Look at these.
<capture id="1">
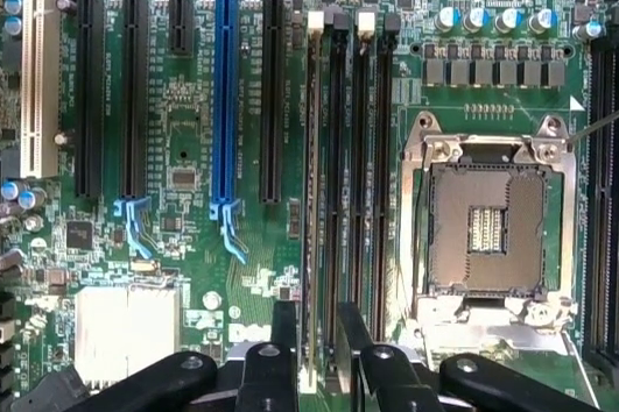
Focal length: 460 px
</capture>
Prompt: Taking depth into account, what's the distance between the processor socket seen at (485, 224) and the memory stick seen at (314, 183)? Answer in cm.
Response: Approximately 7.8 cm

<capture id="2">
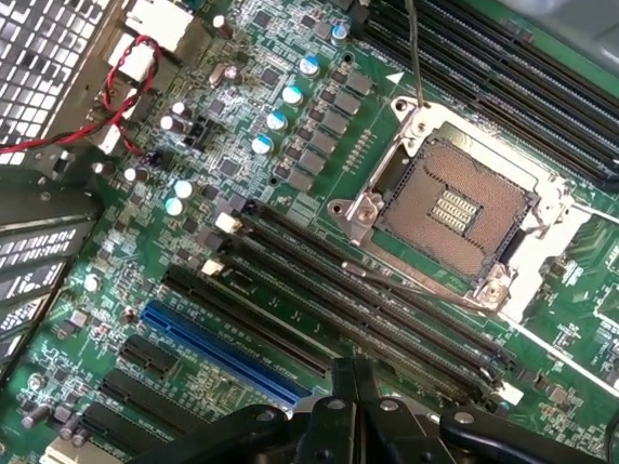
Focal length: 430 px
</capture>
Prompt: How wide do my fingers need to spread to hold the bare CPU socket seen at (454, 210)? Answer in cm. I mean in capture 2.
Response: Approximately 5.8 cm

